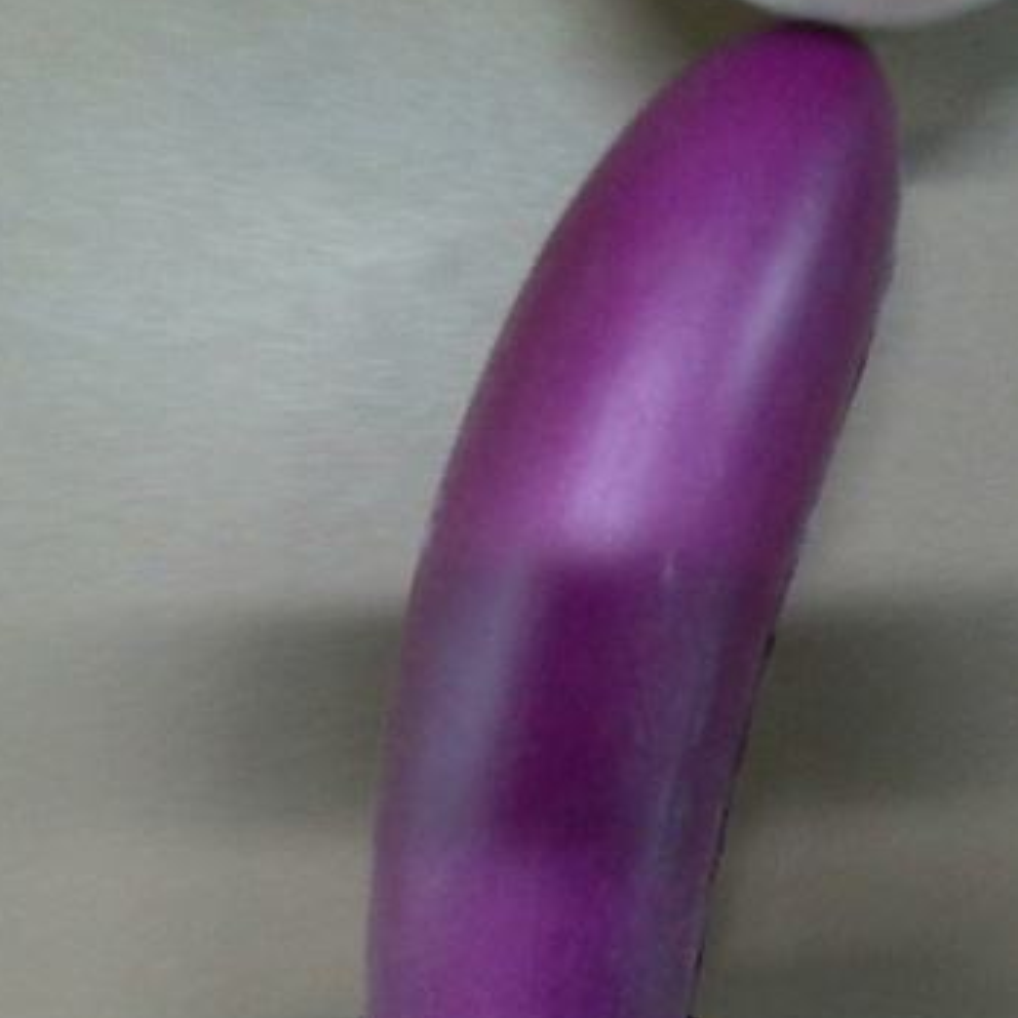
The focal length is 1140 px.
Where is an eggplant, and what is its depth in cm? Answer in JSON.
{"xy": [650, 428], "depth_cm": 10.5}
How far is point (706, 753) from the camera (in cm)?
11.5
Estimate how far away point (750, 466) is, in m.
0.11
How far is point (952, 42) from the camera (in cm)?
14.7
